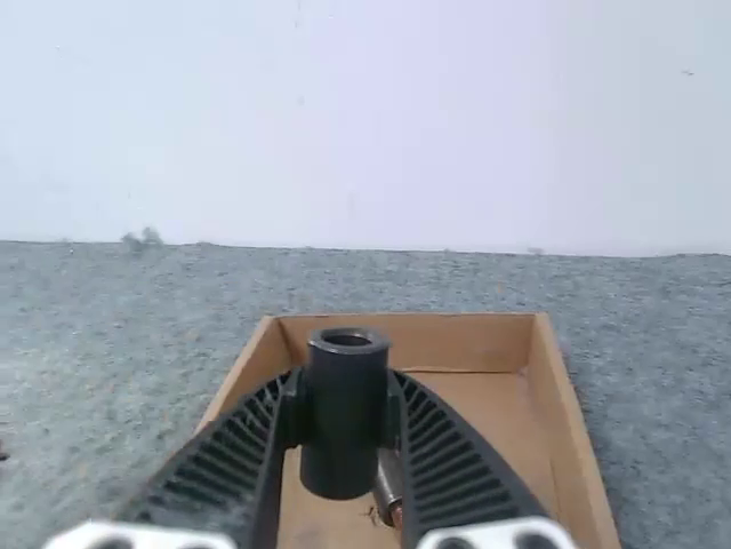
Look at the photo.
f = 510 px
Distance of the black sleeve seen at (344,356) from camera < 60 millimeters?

No.

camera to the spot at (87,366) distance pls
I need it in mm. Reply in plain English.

It's about 335 millimeters away.

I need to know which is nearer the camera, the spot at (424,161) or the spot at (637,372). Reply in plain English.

I'd say the spot at (637,372).

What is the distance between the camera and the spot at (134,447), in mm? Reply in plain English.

Looks like 269 millimeters.

